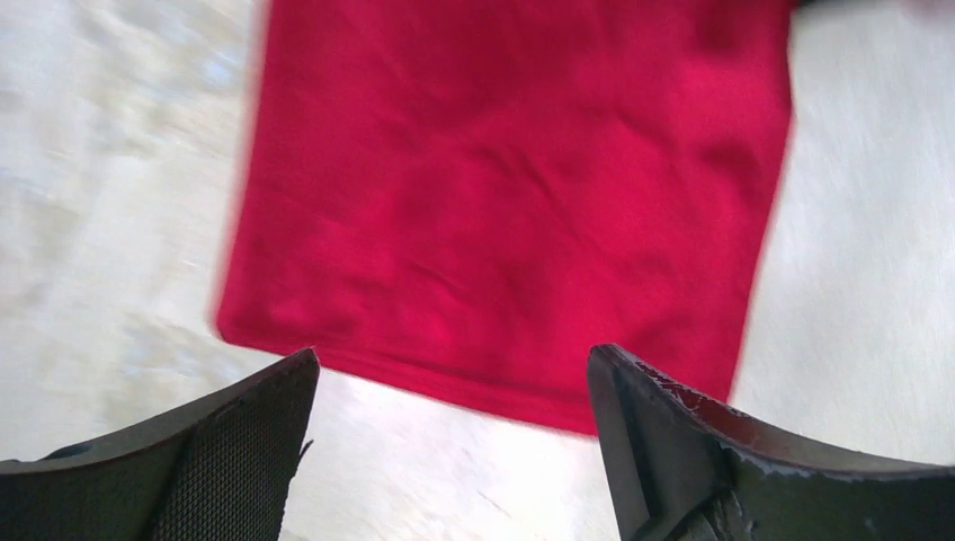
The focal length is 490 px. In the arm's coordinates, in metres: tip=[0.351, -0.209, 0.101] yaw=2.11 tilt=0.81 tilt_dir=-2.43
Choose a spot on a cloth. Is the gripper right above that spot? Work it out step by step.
Cloth: at (515, 163)
Spot straight below the gripper: (498, 320)
Error right in the picture: about 0.007 m
Error up in the picture: about 0.075 m
Picture right, in the arm's axes = (cos(yaw), sin(yaw)) = (cos(2.11), sin(2.11)) = (-0.513, 0.858)
Picture up, in the arm's axes = (-sin(yaw), cos(yaw)) = (-0.858, -0.513)
Move = error right * picture right + error up * picture up = 0.007 * (-0.513, 0.858) + 0.075 * (-0.858, -0.513) = (-0.068, -0.032) m
Goal = tip + move = (0.351, -0.209) + (-0.068, -0.032) = (0.283, -0.241) m
Distance to move = sqrt((-0.068)^2 + (-0.032)^2) = 0.075 m
Lined up (within 0.02 m)? 0.075 >= 0.02, so no
